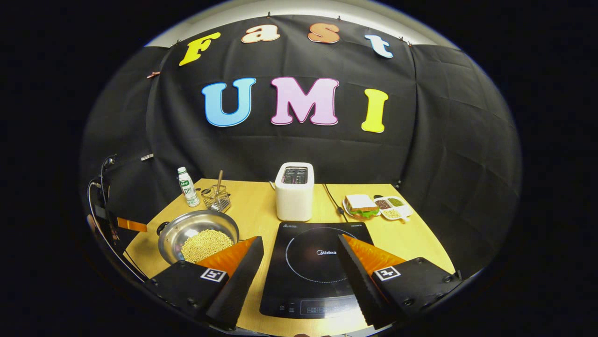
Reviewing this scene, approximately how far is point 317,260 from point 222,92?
3.160 feet

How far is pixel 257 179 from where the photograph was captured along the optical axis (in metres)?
0.928

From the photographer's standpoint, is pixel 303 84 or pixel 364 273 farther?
pixel 303 84

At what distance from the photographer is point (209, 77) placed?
588mm

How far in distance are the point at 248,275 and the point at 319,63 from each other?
3.147 feet

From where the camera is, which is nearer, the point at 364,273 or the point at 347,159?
the point at 364,273

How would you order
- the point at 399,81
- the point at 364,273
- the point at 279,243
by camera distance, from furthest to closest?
the point at 399,81, the point at 279,243, the point at 364,273

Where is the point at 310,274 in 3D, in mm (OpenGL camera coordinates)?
(25, -256, -261)

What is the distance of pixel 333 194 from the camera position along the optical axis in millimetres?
691

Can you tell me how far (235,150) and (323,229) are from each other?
0.700m

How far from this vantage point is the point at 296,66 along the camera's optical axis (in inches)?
24.78

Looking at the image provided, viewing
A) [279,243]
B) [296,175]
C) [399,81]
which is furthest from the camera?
[399,81]

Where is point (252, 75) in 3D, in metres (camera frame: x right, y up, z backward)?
(-0.257, 0.611, -0.636)

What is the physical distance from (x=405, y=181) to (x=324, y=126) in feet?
2.477

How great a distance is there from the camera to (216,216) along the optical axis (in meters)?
0.416

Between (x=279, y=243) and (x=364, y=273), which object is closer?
(x=364, y=273)

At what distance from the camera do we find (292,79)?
0.667m

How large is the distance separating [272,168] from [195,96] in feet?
2.357

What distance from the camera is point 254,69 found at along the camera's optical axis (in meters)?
0.619

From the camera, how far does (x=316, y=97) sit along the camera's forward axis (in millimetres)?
719

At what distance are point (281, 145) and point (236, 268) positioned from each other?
80.4 centimetres

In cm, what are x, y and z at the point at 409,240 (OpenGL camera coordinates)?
(37.2, -26.0, -35.4)

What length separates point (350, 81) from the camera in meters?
0.673
